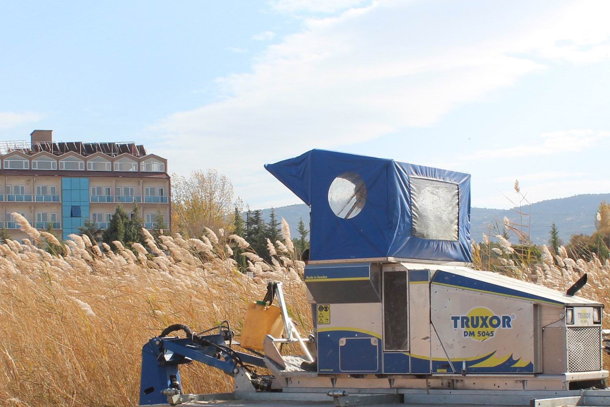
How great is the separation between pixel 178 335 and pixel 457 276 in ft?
10.7

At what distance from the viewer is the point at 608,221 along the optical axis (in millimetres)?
13366

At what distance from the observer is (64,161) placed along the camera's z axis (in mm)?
77215

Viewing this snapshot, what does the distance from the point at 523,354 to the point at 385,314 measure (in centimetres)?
95

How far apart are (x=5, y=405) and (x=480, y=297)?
14.2 ft

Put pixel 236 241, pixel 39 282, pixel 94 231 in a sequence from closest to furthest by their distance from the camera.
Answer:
pixel 39 282, pixel 236 241, pixel 94 231

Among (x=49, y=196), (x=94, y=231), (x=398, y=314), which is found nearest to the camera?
(x=398, y=314)

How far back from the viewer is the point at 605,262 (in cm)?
1114

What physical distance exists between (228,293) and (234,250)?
250 centimetres

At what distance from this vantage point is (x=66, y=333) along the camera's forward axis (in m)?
8.77

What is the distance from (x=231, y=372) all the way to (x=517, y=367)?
88.0 inches

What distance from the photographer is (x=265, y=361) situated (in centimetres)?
687

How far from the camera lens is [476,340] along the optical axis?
6015 mm

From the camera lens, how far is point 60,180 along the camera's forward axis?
75940 mm

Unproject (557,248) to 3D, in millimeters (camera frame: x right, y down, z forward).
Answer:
(3446, 631, 12678)

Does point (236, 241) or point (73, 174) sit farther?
point (73, 174)

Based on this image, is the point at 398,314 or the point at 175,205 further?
the point at 175,205

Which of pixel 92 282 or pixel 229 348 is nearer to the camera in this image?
pixel 229 348

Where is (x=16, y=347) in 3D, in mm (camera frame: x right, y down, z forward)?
(-2726, 1362, 8617)

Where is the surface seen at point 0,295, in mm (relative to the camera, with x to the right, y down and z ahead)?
(-3185, 964, 9580)

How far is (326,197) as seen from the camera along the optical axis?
6426mm

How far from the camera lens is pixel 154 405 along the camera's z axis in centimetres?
656

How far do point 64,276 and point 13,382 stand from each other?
89.7 inches
